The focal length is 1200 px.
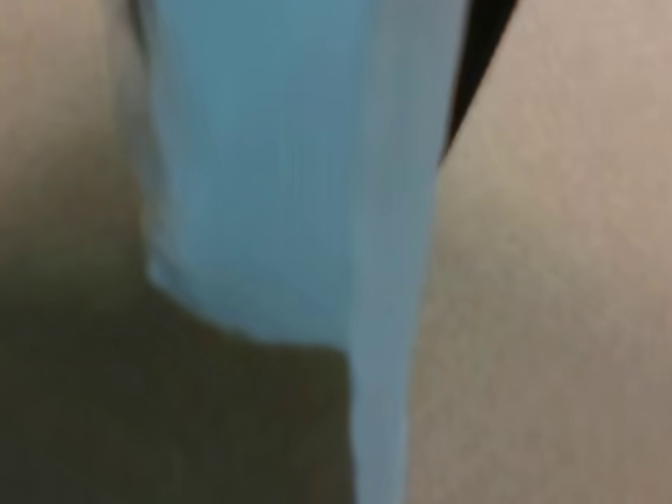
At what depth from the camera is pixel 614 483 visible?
115mm

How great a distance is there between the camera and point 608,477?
0.376ft

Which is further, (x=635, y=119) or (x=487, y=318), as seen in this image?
(x=635, y=119)

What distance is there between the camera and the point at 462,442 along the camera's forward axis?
4.46 inches

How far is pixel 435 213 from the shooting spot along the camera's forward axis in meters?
0.128

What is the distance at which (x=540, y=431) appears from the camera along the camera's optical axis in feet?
0.380

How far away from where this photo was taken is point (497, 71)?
0.142 m

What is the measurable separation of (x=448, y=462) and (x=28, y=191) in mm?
48

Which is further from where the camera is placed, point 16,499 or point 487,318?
point 487,318

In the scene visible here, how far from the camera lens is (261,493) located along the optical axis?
0.106 meters

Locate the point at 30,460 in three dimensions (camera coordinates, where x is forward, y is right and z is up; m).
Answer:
(0.103, -0.026, -0.018)

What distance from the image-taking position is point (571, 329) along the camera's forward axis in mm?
123

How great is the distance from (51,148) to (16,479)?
0.118ft

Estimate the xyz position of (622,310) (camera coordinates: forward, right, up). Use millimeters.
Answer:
(126, 29, -6)

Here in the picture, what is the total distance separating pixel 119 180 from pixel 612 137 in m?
0.057

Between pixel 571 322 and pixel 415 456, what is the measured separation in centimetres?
2.4
